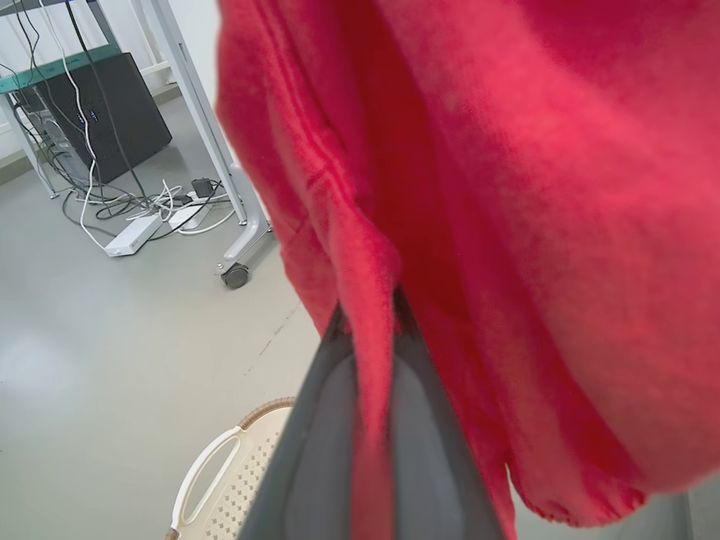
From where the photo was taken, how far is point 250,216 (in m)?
0.991

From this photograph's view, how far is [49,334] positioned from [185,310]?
0.384 metres

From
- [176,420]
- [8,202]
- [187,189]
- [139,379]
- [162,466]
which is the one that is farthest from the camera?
[8,202]

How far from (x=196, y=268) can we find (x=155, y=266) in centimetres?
15.4

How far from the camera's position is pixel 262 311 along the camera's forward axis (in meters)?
0.844

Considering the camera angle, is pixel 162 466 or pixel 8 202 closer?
pixel 162 466

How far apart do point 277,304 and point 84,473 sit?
1.486 ft

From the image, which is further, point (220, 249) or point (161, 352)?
point (220, 249)

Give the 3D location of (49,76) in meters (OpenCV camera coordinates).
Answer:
(-1.283, -0.802, 1.484)

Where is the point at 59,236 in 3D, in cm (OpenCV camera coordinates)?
(-114.9, -12.8, 140.4)

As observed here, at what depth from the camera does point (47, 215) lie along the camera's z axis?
160.3cm

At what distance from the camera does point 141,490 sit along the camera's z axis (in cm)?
57.6

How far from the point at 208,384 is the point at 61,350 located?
46.1 centimetres

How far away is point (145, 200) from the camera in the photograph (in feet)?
4.761

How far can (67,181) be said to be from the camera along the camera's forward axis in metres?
1.791

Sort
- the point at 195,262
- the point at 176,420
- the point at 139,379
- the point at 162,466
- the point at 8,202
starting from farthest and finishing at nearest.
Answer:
the point at 8,202
the point at 195,262
the point at 139,379
the point at 176,420
the point at 162,466

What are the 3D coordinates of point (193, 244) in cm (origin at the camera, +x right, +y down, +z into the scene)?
(-52.0, -8.1, 115.2)

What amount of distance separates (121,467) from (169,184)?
1.348 meters

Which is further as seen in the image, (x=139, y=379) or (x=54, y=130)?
(x=54, y=130)

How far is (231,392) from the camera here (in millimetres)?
689

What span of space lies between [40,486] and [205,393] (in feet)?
0.992

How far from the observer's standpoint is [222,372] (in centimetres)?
73.3

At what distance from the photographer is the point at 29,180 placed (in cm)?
210.9
